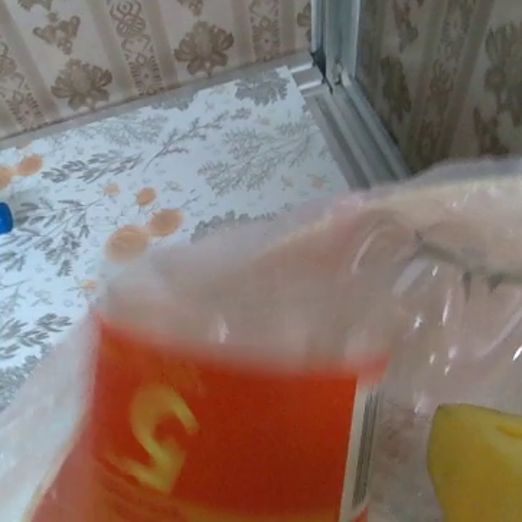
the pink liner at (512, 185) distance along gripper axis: 68 mm
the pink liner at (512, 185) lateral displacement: Right by 83 mm
